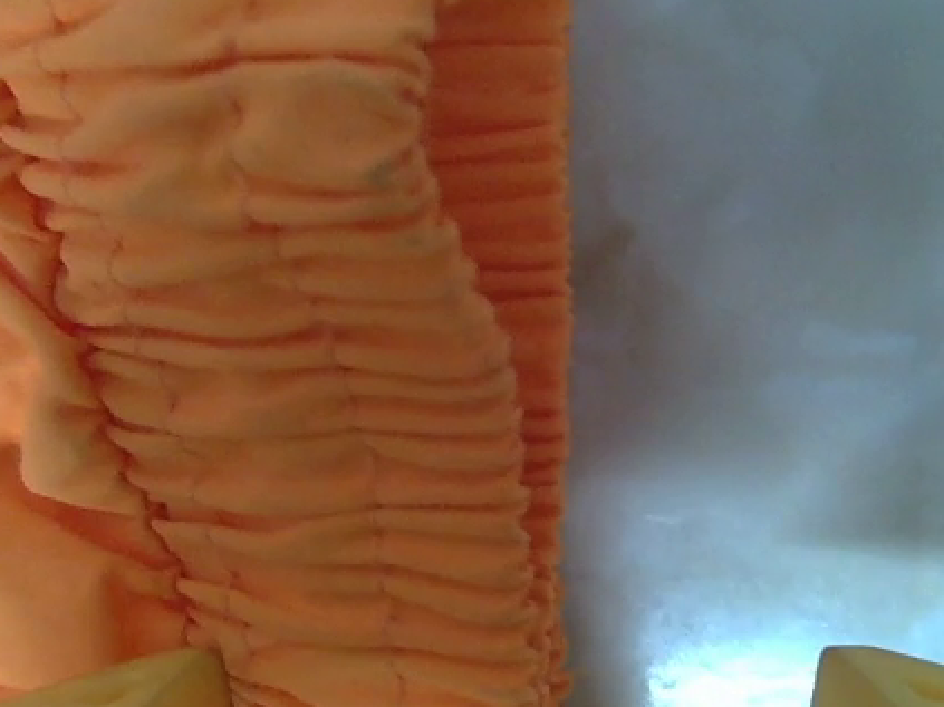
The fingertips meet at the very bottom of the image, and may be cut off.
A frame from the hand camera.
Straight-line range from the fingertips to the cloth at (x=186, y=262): 56 mm.
